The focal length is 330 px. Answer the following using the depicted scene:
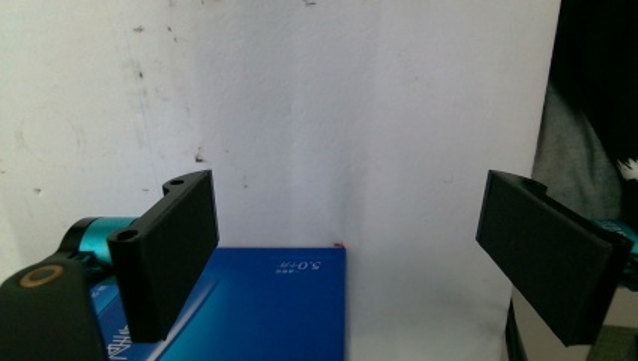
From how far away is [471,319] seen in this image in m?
0.29

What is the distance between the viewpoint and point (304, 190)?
266mm

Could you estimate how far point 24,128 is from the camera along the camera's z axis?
0.27 metres

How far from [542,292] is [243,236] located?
9.38 inches

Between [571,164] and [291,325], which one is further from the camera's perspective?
[571,164]

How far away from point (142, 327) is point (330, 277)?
7.04 inches

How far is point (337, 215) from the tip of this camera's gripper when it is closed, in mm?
159

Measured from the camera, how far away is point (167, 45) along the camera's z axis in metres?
0.24

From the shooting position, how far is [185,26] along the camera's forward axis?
233mm

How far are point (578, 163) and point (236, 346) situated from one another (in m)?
0.37

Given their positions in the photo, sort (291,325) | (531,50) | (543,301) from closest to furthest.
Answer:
(543,301), (291,325), (531,50)

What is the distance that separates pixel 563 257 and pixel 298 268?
19.8cm

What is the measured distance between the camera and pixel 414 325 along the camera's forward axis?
0.30 metres

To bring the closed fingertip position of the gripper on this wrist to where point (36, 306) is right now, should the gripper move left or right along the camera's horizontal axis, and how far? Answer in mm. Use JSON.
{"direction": "left", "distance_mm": 57}

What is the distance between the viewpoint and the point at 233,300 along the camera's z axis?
219mm

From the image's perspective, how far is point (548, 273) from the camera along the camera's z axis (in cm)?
7.7

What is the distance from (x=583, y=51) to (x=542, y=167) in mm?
116

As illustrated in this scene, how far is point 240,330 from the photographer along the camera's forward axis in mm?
192

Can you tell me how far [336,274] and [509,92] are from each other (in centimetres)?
18.1

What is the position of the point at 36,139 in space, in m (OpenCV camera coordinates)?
(-0.236, -0.035, 0.270)

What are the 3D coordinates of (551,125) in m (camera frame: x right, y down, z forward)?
(0.243, -0.058, 0.339)

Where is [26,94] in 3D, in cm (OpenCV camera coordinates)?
(-23.4, -6.9, 25.9)

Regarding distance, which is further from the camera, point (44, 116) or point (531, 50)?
point (44, 116)

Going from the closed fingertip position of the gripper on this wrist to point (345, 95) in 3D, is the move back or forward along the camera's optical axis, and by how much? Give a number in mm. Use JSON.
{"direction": "forward", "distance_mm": 127}

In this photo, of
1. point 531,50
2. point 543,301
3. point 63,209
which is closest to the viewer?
point 543,301

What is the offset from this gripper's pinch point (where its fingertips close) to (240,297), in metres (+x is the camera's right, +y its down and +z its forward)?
(-0.063, 0.072, 0.108)
